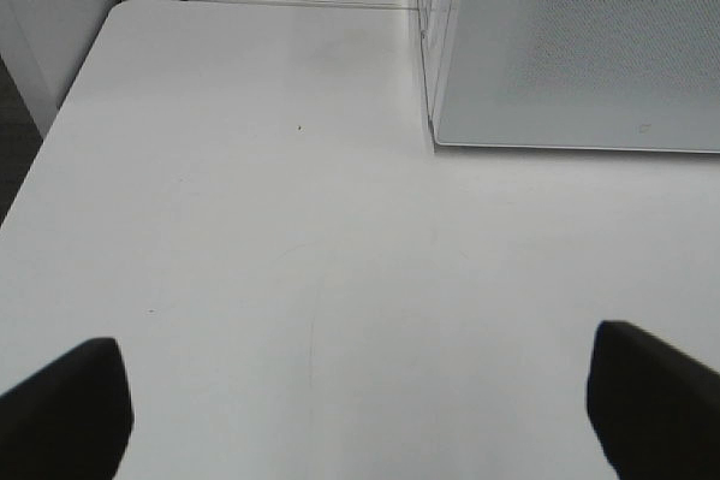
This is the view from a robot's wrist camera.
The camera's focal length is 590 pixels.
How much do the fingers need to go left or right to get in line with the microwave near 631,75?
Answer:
Probably 21.8 cm to the right.
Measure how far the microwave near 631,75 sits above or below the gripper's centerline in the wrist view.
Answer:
Estimate: 4.3 cm up.
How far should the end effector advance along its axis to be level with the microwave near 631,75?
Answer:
Around 38.7 cm forward.
